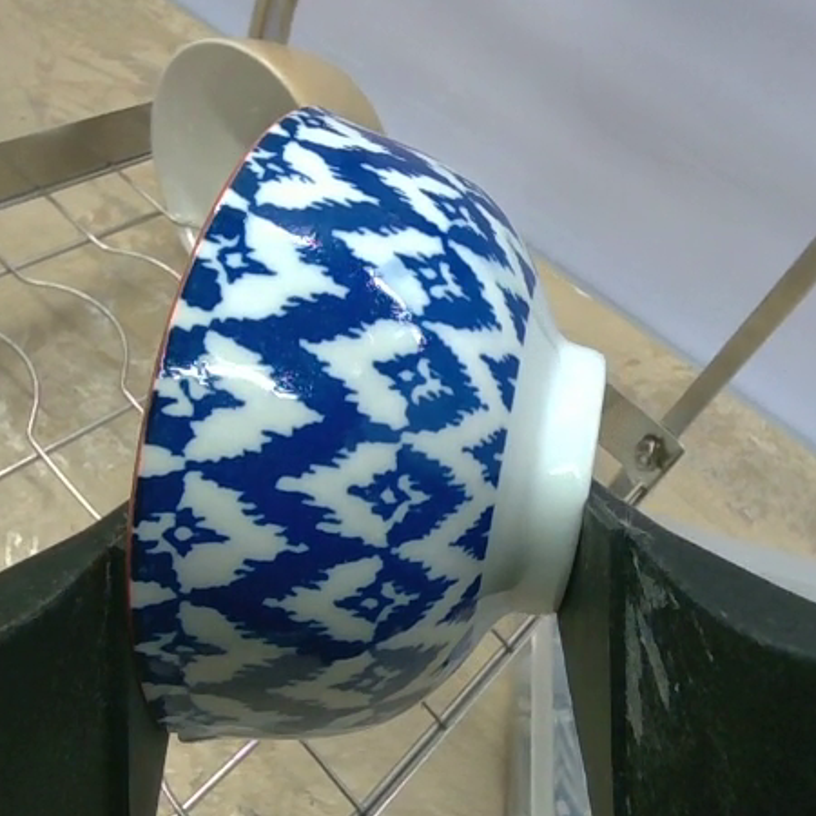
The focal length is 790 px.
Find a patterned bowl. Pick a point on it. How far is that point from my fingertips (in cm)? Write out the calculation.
Where the fingertips would meet: at (372, 478), depth: about 15.0 cm
Patterned bowl: at (374, 410), depth: about 9.9 cm
Ahead = object depth - fingertip depth = 9.9 - 15.0 = -5.1 cm
Right of the fingertips: about 0.1 cm
Down from the fingertips: about -1.4 cm
Straight-line distance = sqrt(ahead^2 + right^2 + down^2) = sqrt((-5.1)^2 + 0.1^2 + (-1.4)^2) = 5.3 cm
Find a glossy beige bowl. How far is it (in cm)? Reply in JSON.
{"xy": [234, 80], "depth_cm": 30.6}
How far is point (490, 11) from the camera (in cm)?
47.4
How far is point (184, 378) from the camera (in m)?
0.094
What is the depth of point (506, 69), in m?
0.485
